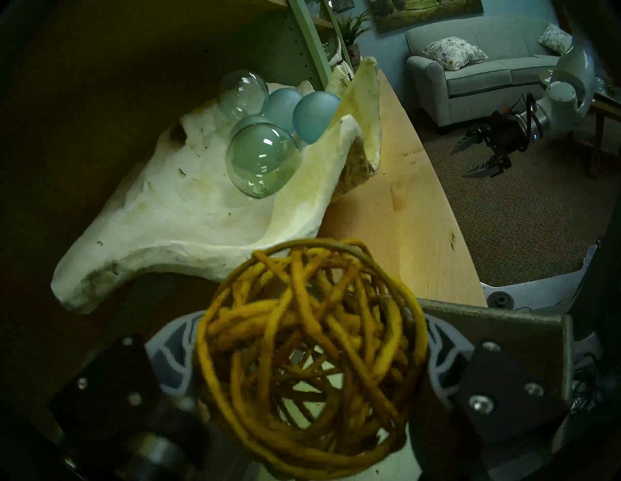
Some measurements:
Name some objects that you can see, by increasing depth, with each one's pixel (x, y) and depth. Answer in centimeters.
brown wooden table: [403, 213]; 29.9 cm
clear glass ball: [261, 158]; 30.9 cm
frosted blue glass ball: [313, 114]; 34.8 cm
frosted blue glass ball: [245, 121]; 38.3 cm
clear glass ball: [242, 93]; 39.9 cm
frosted blue glass ball: [281, 104]; 43.0 cm
patterned throw pillow: [453, 53]; 161.3 cm
green potted plant: [350, 28]; 174.5 cm

